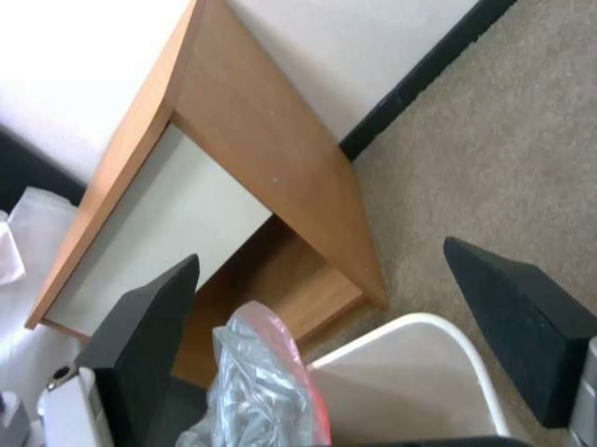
### I'd like the distance from the camera to the point at (x=177, y=27). (Unit: centimetres)
around 52.4 centimeters

### I'd like the distance from the camera to the bag seen at (x=262, y=378). (Unit: centimetres)
around 25.0 centimeters

### I'd like the distance from the camera to the point at (x=196, y=383). (Unit: centimetres)
around 61.1 centimeters

### I'd like the distance from the camera to the point at (x=24, y=236). (Unit: centimetres)
around 55.5 centimeters

### I'd like the distance from the camera to the point at (x=541, y=184). (Unit: centimetres)
around 44.3 centimeters

